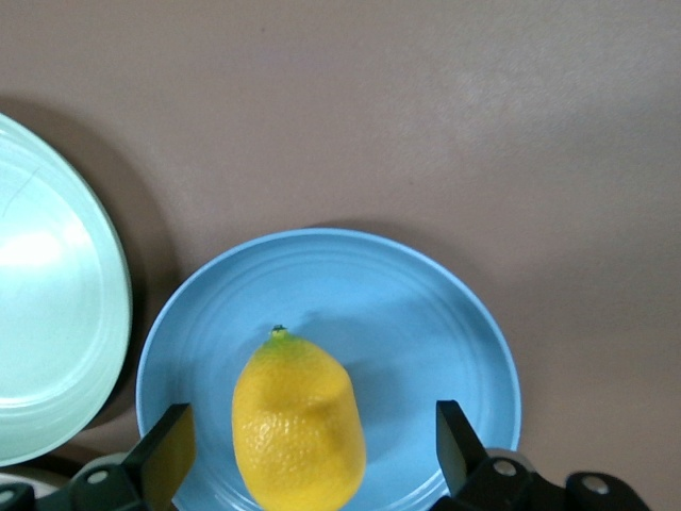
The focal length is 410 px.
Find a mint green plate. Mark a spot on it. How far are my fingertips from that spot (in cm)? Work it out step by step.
Where the fingertips would meet: pixel (315, 407), depth: about 16.4 cm
Mint green plate: pixel (65, 279), depth: about 22.4 cm
Forward = object depth - fingertip depth = 22.4 - 16.4 = 6.0 cm
Right of the fingertips: about -14.1 cm
Down from the fingertips: about -4.8 cm
Straight-line distance = sqrt(forward^2 + right^2 + down^2) = sqrt(6.0^2 + (-14.1)^2 + (-4.8)^2) = 16.1 cm
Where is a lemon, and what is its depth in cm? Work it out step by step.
Pixel: (296, 428)
Edges: (232, 418), (359, 418)
Size in the image = 359 - 232 = 127 px
Physical size: about 5.8 cm
Depth = focal length * physical size / size in the image = 410 * 5.8 / 127 = 18.7 cm
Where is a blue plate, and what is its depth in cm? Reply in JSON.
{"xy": [415, 340], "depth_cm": 21.7}
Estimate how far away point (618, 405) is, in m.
0.23
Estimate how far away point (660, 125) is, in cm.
20.0
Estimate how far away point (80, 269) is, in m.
0.22
